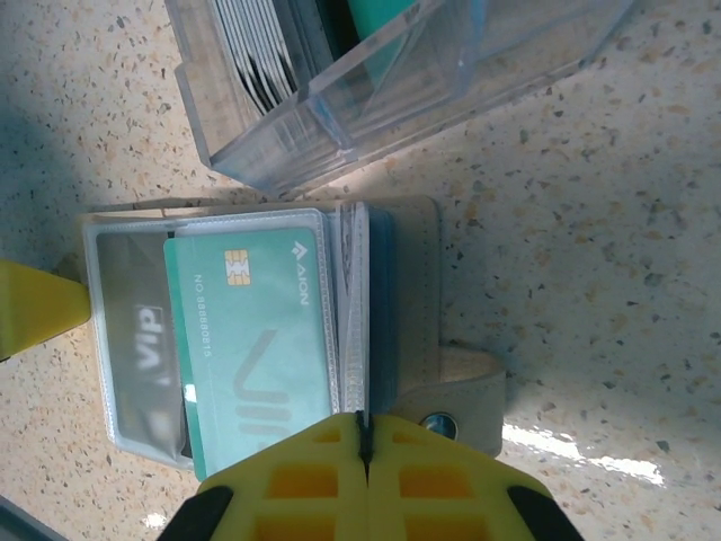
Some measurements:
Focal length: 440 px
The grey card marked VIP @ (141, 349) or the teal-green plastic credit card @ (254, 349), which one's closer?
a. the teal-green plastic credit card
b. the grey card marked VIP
a. the teal-green plastic credit card
